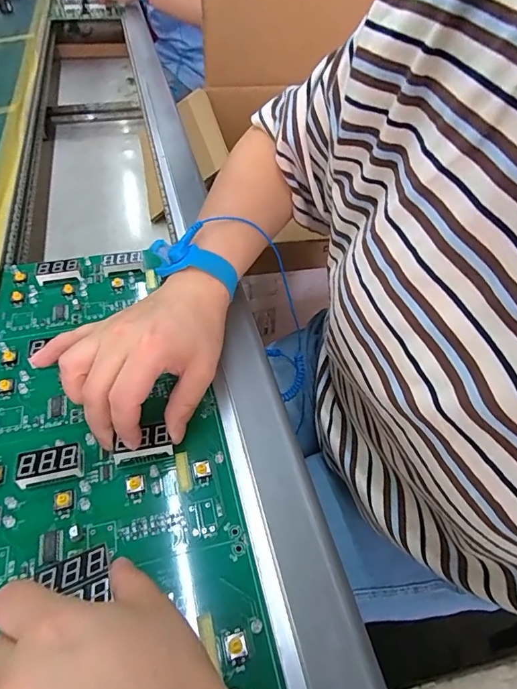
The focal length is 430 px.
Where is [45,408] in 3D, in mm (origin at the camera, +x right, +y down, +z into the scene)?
(-158, 48, 320)

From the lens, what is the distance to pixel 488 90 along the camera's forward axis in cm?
20.5

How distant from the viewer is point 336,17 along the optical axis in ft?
2.515

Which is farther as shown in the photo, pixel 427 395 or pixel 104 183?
pixel 104 183

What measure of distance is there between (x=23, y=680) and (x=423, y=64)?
0.324 m

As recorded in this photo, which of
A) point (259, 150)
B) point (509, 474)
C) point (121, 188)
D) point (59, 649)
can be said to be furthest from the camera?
point (121, 188)

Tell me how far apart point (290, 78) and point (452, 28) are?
70.2 cm

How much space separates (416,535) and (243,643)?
0.133m

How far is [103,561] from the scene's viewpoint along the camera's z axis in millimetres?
230

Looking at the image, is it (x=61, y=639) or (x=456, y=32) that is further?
(x=456, y=32)

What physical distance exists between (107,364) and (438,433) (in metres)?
0.196

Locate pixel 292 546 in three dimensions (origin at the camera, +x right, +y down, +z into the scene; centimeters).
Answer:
(1.9, 11.7, 25.0)

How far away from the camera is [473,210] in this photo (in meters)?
0.214

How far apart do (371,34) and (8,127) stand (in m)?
0.545

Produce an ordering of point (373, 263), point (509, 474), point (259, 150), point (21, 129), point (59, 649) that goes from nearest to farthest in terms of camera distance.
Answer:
1. point (59, 649)
2. point (509, 474)
3. point (373, 263)
4. point (259, 150)
5. point (21, 129)

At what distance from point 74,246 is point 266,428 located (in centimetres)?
45.4

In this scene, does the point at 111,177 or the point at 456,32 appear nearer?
the point at 456,32

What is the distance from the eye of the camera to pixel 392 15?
0.238m

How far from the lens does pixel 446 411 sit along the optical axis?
0.223 meters

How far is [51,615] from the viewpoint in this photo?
0.169 metres

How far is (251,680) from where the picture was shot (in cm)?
21.8

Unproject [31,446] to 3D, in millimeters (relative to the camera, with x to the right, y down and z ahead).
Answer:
(-157, 70, 299)

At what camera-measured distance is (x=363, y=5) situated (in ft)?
2.474
